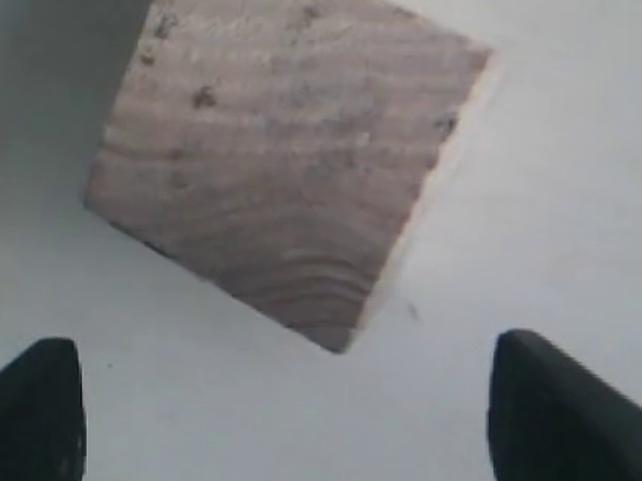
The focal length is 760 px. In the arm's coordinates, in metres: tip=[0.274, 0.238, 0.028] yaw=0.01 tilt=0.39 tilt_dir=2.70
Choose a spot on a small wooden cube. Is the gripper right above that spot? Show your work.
Small wooden cube: pixel (288, 104)
Spot straight below the gripper: (355, 298)
Offset right in the image ~ 0.000 m
Offset up in the image ~ 0.045 m
Image right, in the arm's axes = (cos(yaw), sin(yaw)) = (cos(0.01), sin(0.01)) = (1.000, 0.010)
Image up, in the arm's axes = (-sin(yaw), cos(yaw)) = (-0.010, 1.000)
Move = offset right * image right + offset up * image up = 0.000 * (1.000, 0.010) + 0.045 * (-0.010, 1.000) = (0.000, 0.045) m
New position = tip + move = (0.274, 0.238) + (0.000, 0.045) = (0.274, 0.283) m
Distance to move = sqrt(0.000**2 + 0.045**2) = 0.045 m
Lined up (within 0.02 m)? 0.045 >= 0.02, so no
